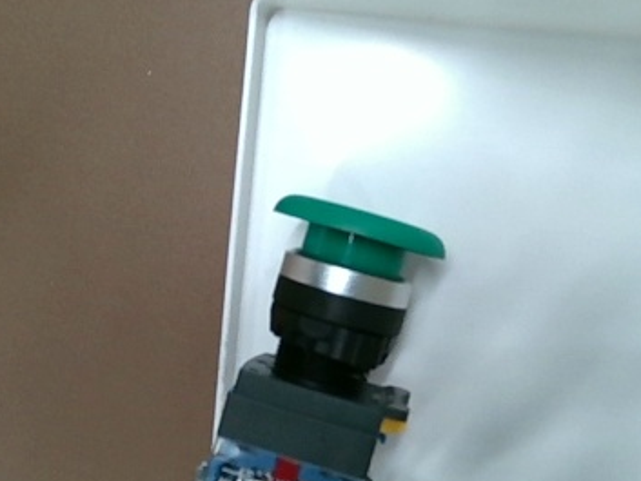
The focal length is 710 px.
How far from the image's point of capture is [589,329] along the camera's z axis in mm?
187

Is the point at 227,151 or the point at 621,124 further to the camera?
the point at 227,151

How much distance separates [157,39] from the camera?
0.259 meters

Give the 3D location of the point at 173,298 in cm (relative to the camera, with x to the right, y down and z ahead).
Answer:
(-5.5, 2.2, 26.4)

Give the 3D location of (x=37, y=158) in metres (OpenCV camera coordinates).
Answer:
(-0.108, -0.031, 0.271)

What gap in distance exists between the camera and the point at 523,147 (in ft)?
0.615

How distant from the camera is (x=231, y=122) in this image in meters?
0.254

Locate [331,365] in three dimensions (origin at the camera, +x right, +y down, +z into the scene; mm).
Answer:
(2, 27, 152)

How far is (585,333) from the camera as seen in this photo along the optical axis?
0.188 meters

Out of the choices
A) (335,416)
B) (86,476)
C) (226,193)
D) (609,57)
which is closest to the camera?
(335,416)

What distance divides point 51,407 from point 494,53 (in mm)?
215

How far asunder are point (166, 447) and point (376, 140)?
0.507 feet

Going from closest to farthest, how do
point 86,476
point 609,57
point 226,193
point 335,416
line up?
point 335,416
point 609,57
point 226,193
point 86,476

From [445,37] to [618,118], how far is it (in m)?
0.050

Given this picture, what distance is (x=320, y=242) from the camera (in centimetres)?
15.4

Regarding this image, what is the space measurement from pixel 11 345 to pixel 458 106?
0.199 meters

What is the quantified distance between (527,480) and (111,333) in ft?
0.535

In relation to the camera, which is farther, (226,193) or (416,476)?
(226,193)

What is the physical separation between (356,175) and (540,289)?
5.9 cm

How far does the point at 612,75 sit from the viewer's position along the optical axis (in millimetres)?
182

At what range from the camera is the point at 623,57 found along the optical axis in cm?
18.2

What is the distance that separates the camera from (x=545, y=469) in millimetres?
193

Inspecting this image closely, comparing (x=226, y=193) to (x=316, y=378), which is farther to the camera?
(x=226, y=193)
